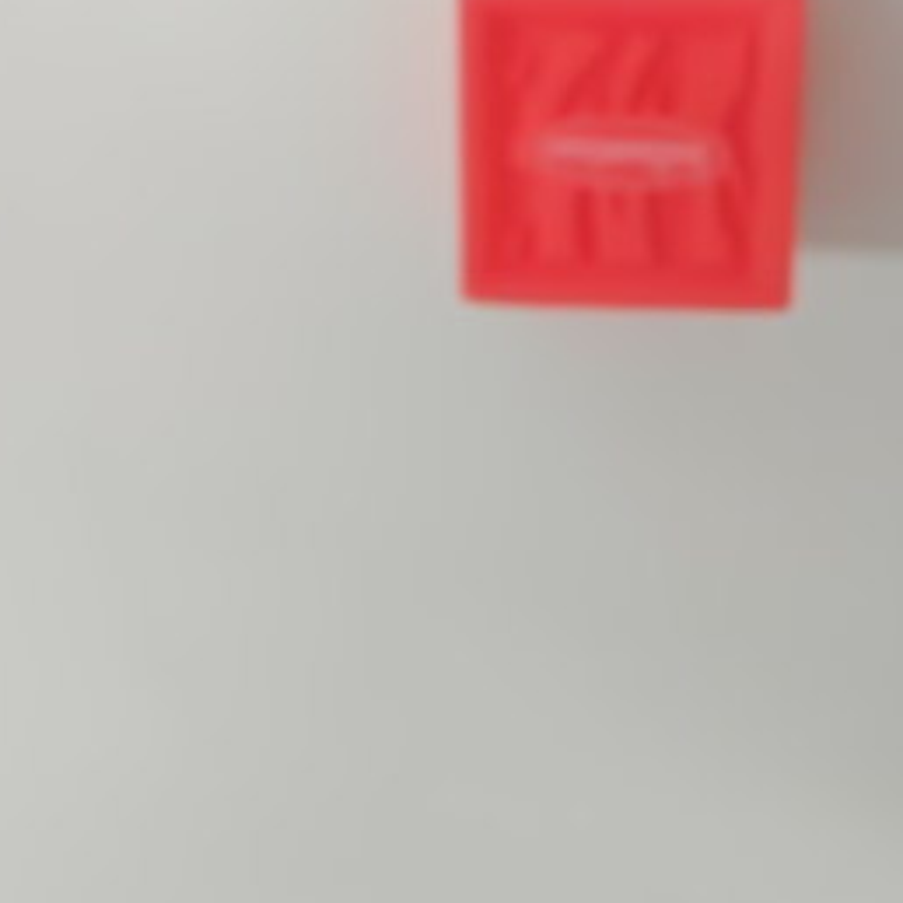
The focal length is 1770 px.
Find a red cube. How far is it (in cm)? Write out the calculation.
Pixel: (628, 68)
Opposite edges: (463, 124), (796, 124)
Span in the image = 796 − 463 = 333 px
Physical span ≈ 5.3 cm
Distance = focal length × physical span / span in the image = 1770 × 5.3 / 333 = 28.2 cm
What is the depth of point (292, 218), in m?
0.338
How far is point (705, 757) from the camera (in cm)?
36.9
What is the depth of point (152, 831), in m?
0.375
